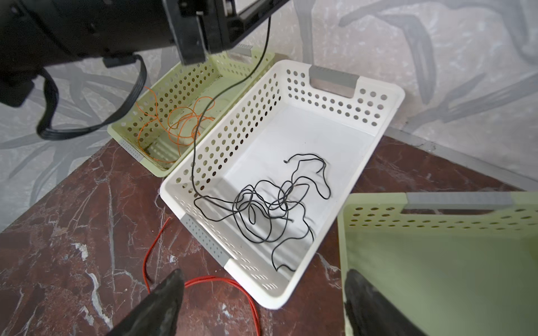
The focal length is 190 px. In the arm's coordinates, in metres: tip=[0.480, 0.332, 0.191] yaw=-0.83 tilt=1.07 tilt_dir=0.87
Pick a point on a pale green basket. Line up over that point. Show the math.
Pale green basket: pixel (452, 267)
Where the gripper would land: (283, 288)
Offset right in the picture ≈ 0.182 m
Offset up in the picture ≈ 0.019 m
Picture right, in the arm's axes = (cos(yaw), sin(yaw)) = (cos(-0.83), sin(-0.83)) = (0.675, -0.738)
Picture up, in the arm's axes = (-sin(yaw), cos(yaw)) = (0.738, 0.675)
Move = offset right × picture right + offset up × picture up = 0.182 × (0.675, -0.738) + 0.019 × (0.738, 0.675) = (0.137, -0.121) m
Goal = tip + move = (0.480, 0.332) + (0.137, -0.121) = (0.617, 0.211) m
Length of the move = √(0.137² + (-0.121)²) = 0.183 m
Lined up before the move (within 0.02 m)? 0.183 ≥ 0.02, so no
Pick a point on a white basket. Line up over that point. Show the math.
White basket: pixel (312, 120)
Where the gripper would land: (283, 288)
Offset right in the picture ≈ 0.066 m
Offset up in the picture ≈ 0.258 m
Picture right, in the arm's axes = (cos(yaw), sin(yaw)) = (cos(-0.83), sin(-0.83)) = (0.675, -0.738)
Picture up, in the arm's axes = (-sin(yaw), cos(yaw)) = (0.738, 0.675)
Move = offset right × picture right + offset up × picture up = 0.066 × (0.675, -0.738) + 0.258 × (0.738, 0.675) = (0.235, 0.125) m
Goal = tip + move = (0.480, 0.332) + (0.235, 0.125) = (0.715, 0.457) m
Length of the move = √(0.235² + 0.125²) = 0.266 m
Lined up before the move (within 0.02 m)? 0.266 ≥ 0.02, so no
